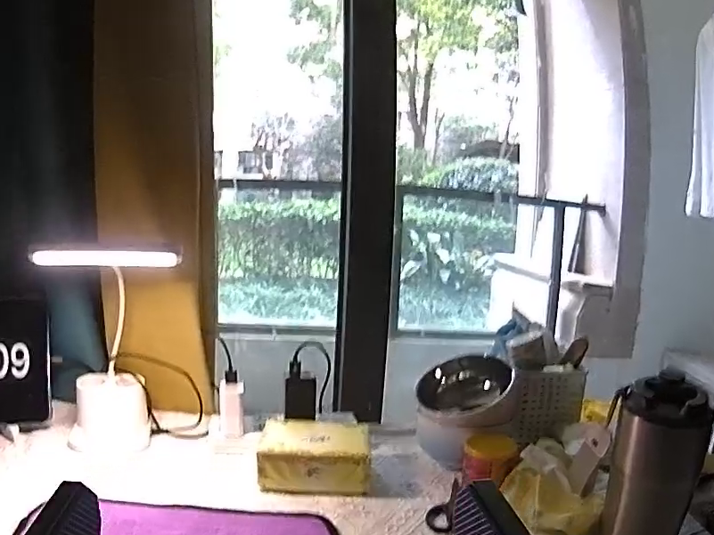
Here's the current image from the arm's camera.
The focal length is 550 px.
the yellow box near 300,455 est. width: 118 mm.
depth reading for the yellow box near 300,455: 563 mm.
